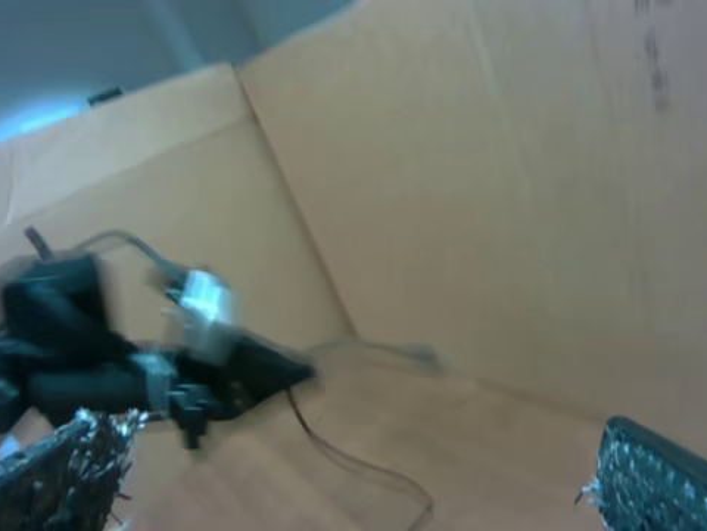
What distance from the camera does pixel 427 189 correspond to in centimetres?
78.2

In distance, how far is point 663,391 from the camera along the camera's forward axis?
2.083 ft

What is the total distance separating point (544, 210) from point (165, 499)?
1.016 m

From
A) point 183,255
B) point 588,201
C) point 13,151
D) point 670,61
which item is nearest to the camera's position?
point 670,61

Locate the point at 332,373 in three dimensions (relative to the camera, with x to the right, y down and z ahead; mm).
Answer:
(-55, 285, 1265)

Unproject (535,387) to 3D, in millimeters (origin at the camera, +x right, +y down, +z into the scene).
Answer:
(325, 216, 840)

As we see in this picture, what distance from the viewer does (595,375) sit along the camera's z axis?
2.343 feet

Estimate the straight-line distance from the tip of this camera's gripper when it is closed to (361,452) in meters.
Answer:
0.940

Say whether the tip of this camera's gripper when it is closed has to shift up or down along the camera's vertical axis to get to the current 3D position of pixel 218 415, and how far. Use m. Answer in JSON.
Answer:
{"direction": "down", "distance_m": 0.079}

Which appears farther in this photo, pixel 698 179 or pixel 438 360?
pixel 438 360

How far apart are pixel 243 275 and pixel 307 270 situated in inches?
7.40

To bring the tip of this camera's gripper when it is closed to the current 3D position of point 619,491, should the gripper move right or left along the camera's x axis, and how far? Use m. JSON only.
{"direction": "right", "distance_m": 0.046}

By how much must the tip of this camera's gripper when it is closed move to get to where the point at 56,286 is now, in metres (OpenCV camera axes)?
(-0.201, -0.020, 0.228)

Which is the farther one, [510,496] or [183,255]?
[183,255]

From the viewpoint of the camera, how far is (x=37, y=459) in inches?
2.90

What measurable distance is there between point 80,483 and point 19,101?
3.754 metres

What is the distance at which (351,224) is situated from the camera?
102.0 cm

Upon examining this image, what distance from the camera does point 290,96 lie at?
94.5cm

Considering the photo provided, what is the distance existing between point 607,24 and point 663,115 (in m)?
0.105

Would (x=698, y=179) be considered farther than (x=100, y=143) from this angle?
No

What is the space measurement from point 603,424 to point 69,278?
0.775 metres

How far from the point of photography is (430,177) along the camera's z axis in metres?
0.761

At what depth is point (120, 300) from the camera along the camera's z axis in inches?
41.86

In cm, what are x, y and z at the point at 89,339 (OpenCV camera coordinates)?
(-18.5, 5.2, 33.9)

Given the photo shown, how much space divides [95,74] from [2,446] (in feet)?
11.665

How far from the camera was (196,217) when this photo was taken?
114.8 cm

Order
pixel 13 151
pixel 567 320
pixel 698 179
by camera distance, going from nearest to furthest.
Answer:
1. pixel 698 179
2. pixel 567 320
3. pixel 13 151
